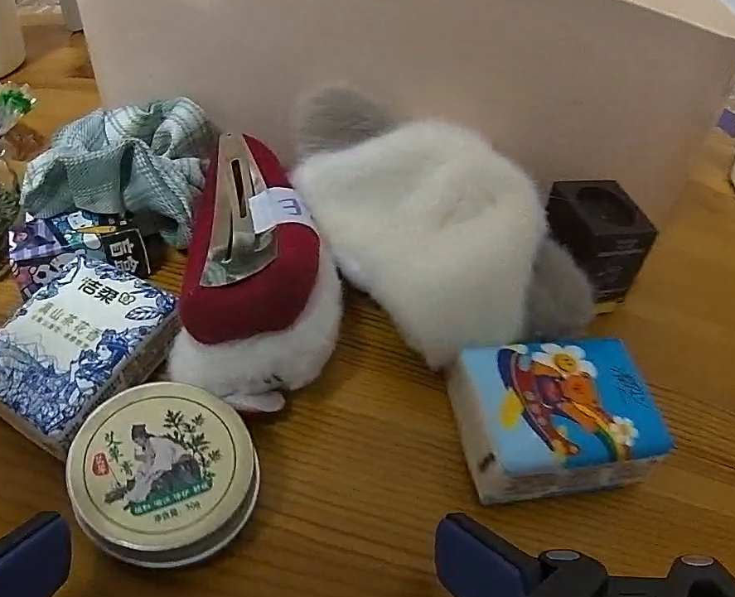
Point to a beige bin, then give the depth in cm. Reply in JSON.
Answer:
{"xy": [432, 42], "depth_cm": 20.8}

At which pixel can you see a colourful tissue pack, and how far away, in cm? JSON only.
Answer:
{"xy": [560, 419], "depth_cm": 17.9}

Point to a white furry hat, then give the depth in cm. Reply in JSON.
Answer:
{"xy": [442, 217], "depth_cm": 21.1}

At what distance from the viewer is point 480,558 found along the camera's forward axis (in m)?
0.113

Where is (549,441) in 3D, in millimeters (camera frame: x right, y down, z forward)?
(54, 40, 173)

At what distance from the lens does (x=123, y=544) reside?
0.137 m

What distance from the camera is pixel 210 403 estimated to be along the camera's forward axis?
0.554ft

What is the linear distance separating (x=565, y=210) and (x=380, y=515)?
5.07 inches

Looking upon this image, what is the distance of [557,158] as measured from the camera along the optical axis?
0.237 metres

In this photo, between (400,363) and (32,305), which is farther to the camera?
(400,363)

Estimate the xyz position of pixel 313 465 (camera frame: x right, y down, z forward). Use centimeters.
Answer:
(-1.6, 5.1, 18.3)

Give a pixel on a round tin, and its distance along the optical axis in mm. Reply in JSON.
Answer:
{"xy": [161, 473], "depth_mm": 153}

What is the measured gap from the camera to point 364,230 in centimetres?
21.6

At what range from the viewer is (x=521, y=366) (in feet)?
0.630

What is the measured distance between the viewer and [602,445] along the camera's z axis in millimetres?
174

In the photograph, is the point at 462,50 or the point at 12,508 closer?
the point at 12,508

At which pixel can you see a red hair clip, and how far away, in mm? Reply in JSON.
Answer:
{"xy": [246, 242], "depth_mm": 192}

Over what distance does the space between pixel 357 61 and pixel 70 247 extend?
126 mm

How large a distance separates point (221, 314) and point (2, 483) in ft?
0.294

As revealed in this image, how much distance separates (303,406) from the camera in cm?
19.8

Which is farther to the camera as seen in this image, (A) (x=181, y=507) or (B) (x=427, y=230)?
(B) (x=427, y=230)

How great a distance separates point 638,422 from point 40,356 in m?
0.190
